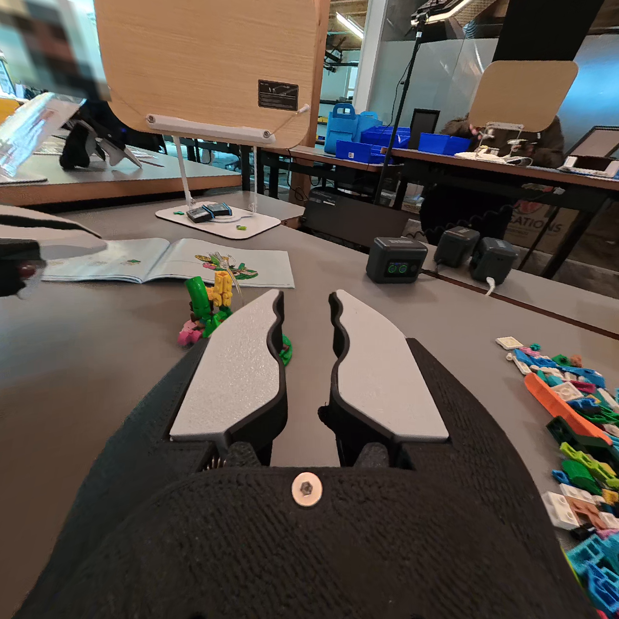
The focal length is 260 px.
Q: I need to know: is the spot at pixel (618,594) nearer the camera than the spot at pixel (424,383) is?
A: No
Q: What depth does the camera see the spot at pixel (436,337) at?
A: 304 mm
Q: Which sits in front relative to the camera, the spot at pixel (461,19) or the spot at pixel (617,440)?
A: The spot at pixel (617,440)
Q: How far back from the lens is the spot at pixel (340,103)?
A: 1825 mm
